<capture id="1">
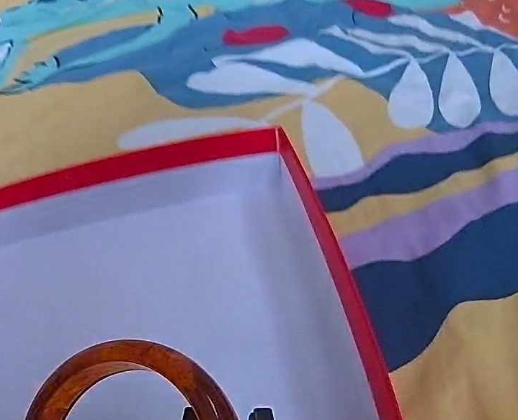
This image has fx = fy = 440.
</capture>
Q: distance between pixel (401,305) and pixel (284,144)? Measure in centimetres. Close to 9.9 cm.
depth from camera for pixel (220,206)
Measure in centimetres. The depth is 23.8 cm.
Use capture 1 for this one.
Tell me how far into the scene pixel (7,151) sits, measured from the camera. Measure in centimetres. Roughly 31.0 cm.
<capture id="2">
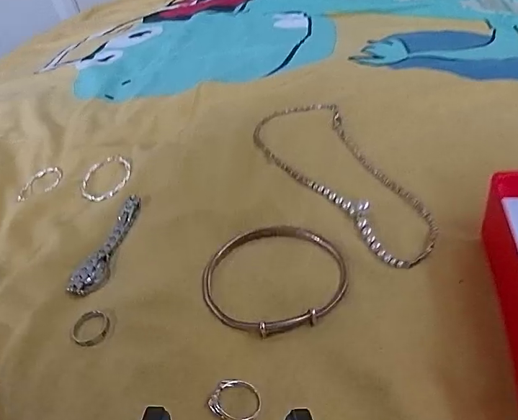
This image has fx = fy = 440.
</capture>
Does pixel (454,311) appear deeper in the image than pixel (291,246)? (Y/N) N
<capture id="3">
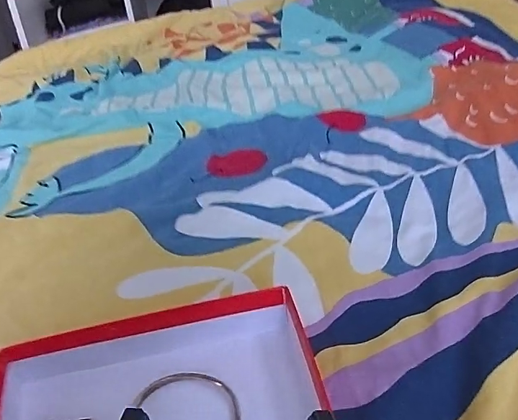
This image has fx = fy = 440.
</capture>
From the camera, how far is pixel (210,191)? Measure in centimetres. Estimated at 42.3 cm.
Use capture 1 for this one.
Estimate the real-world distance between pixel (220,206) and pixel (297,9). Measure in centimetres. The distance is about 31.2 cm.
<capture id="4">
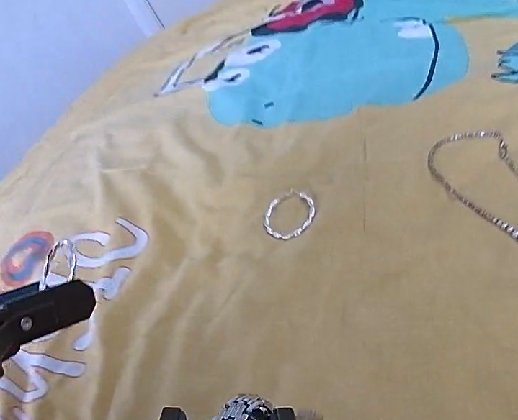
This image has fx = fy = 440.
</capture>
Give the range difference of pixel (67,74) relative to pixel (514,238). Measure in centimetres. Approximately 159.7 cm.
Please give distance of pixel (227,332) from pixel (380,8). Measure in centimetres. Best guess: 53.4 cm.
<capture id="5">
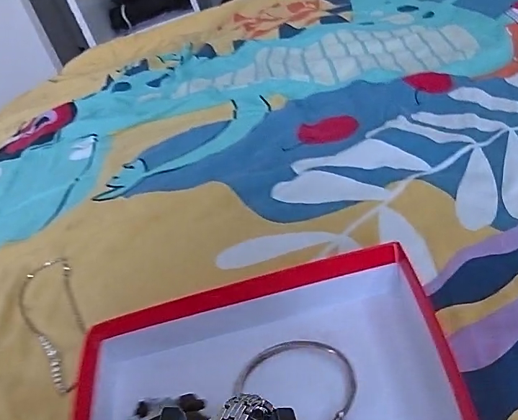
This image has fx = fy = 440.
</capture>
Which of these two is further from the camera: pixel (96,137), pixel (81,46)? Pixel (81,46) is the farther one.
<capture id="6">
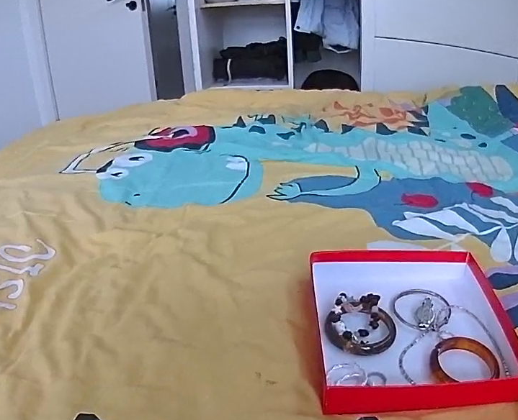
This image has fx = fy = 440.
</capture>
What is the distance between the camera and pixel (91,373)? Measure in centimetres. That's 39.2 cm.
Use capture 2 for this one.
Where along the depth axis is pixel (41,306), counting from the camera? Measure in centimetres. It's roughly 22.1 cm from the lens.
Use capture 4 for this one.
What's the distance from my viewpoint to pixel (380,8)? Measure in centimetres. Pixel (380,8) sits about 59.0 cm away.
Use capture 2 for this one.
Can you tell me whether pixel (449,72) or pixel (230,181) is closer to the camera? Pretty sure it's pixel (230,181).
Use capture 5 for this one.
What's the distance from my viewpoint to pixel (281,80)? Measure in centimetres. 57.1 cm.
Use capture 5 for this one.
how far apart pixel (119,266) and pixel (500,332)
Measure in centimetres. That's roughly 29.6 cm.
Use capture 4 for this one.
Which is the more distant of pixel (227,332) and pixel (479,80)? It would be pixel (479,80).
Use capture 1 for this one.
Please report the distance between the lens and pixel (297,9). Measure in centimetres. Estimated at 45.0 cm.
